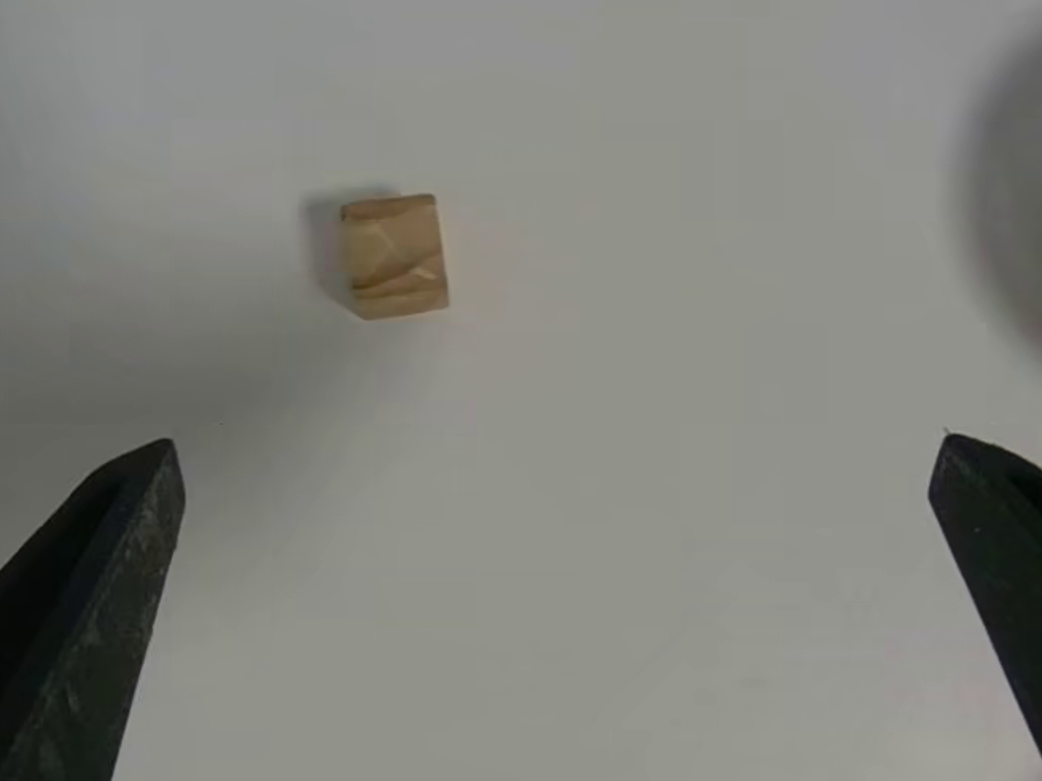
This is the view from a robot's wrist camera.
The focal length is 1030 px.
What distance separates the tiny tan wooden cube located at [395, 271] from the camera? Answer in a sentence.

From the viewpoint of this photo, the tiny tan wooden cube located at [395, 271] is 264mm away.

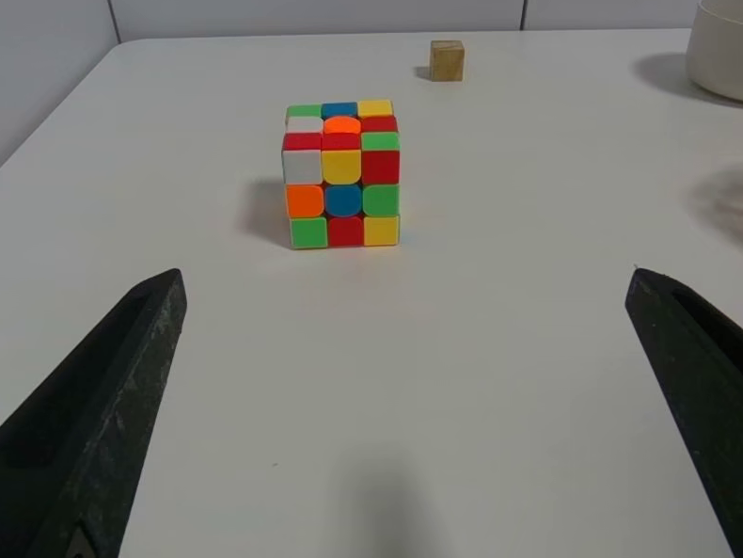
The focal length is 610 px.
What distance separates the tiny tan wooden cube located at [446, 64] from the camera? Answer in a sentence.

From the viewpoint of this photo, the tiny tan wooden cube located at [446, 64] is 486mm away.

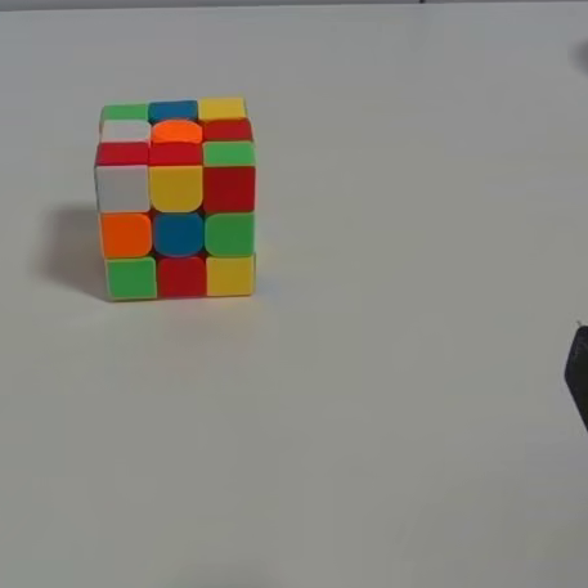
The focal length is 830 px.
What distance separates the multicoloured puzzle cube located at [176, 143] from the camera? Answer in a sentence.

From the viewpoint of this photo, the multicoloured puzzle cube located at [176, 143] is 292mm away.

